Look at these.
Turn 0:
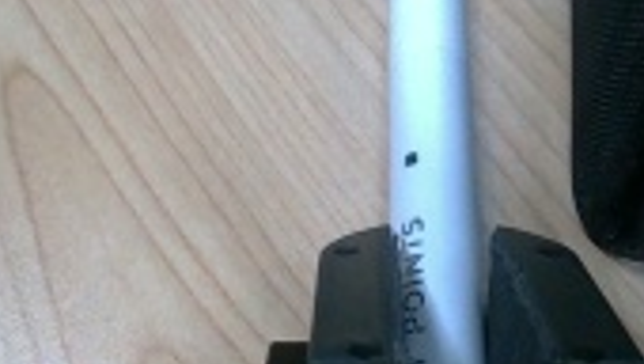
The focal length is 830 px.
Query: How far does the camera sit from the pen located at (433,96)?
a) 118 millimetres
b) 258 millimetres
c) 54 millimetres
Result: a
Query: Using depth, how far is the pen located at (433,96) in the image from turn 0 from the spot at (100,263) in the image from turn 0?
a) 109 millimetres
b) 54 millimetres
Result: b
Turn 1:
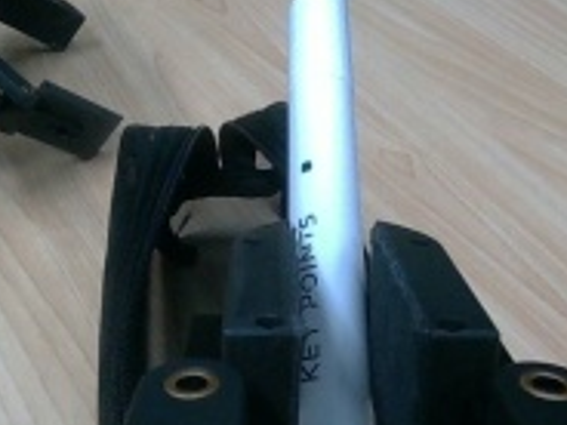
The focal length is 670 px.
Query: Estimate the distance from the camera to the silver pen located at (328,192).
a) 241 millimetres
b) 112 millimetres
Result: b
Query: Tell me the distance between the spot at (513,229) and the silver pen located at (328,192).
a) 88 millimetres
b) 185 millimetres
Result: b
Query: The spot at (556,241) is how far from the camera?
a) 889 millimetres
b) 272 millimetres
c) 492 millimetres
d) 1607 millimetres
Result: b
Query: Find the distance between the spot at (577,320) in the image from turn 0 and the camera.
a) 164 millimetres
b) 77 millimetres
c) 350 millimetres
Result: b
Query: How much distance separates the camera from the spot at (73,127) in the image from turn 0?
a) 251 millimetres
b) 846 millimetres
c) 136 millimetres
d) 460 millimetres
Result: c
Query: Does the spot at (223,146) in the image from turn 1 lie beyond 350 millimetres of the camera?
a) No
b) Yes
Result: a
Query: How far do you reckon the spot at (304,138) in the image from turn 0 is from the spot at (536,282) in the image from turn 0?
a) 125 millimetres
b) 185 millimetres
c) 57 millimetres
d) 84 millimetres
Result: c
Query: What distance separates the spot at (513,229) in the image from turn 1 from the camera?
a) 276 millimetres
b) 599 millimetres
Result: a
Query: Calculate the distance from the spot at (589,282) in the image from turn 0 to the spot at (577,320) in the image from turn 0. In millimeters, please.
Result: 8 millimetres
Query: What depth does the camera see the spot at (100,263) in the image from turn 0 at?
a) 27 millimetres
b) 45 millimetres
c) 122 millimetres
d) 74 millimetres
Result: c
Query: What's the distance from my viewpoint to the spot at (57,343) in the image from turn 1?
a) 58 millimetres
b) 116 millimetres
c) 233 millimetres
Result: c
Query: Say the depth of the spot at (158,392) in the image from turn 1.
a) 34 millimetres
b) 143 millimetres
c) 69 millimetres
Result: c
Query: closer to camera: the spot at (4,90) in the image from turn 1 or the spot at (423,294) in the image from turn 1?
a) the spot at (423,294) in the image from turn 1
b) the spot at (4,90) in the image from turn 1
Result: a
